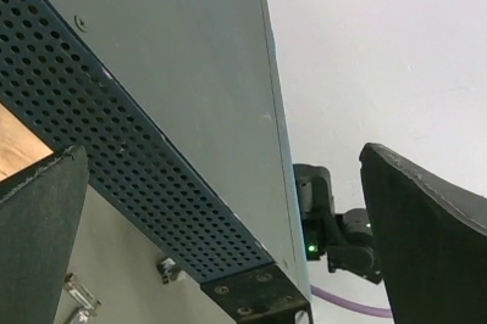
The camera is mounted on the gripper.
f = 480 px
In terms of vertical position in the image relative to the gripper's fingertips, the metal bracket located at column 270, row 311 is further down.
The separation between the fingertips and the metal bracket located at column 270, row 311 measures 0.139 metres.
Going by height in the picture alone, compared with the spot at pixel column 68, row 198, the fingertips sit higher.
